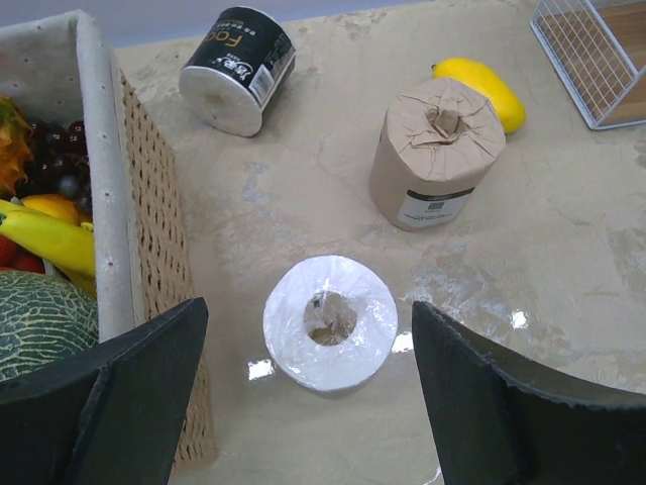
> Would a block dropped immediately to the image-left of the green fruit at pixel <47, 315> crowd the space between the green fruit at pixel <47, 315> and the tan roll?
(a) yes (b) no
b
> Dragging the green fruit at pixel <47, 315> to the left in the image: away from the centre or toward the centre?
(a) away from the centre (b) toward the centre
a
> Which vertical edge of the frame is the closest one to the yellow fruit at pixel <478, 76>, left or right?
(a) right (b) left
a
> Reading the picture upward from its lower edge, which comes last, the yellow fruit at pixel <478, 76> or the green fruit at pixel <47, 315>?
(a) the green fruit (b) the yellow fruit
b
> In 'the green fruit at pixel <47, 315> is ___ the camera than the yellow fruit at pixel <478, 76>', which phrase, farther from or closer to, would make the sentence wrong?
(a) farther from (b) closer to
a
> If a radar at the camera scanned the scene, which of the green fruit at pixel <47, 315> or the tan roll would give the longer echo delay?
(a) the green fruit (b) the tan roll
b
